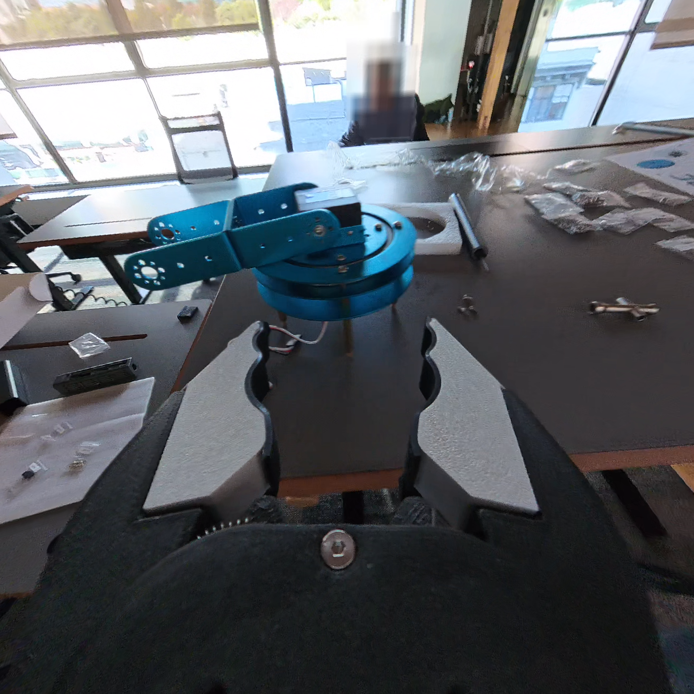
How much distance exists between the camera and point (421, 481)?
72 mm

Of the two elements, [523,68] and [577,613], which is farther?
[523,68]

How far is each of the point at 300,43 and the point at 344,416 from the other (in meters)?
3.723

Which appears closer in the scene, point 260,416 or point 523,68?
point 260,416

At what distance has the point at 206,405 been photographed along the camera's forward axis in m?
0.085

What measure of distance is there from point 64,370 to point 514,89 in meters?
4.804

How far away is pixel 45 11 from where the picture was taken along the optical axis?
2.377 metres

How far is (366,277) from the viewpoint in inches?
6.81

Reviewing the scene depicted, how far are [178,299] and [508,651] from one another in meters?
2.569

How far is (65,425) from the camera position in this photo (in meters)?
0.649

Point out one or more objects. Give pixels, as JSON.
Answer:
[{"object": "counter", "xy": [526, 394]}]

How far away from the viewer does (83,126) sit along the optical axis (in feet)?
9.610

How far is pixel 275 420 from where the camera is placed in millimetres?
192

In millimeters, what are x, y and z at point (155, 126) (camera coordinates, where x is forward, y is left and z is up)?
(2979, 1958, 2254)

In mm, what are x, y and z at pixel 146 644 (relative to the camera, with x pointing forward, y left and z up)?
(41, 28, -42)

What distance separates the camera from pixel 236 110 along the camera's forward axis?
2.927 m

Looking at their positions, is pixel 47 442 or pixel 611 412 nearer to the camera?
pixel 611 412

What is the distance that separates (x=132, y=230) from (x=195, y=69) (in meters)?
2.351
